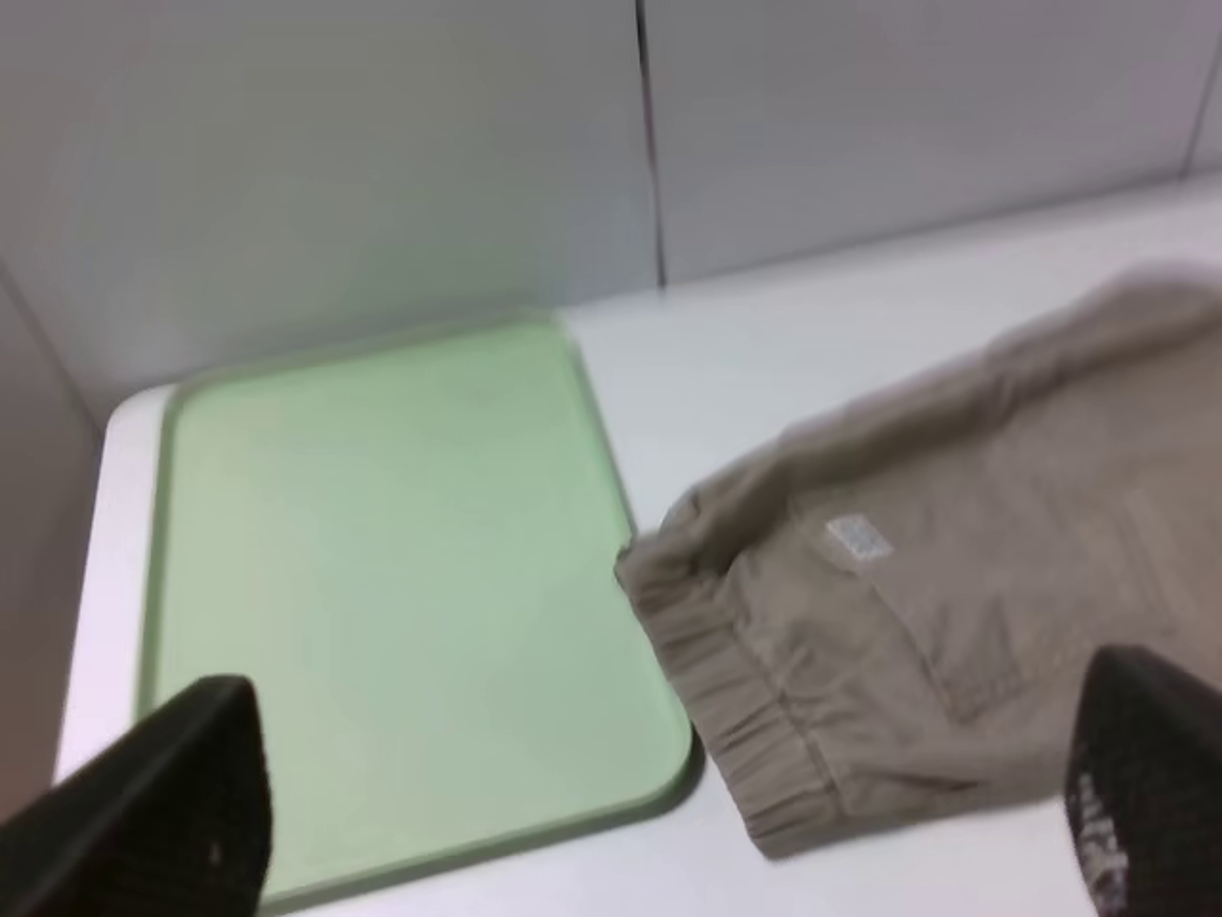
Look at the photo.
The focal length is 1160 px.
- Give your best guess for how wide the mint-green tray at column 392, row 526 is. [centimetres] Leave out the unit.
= 24.9
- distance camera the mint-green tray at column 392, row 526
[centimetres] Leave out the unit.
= 64.2
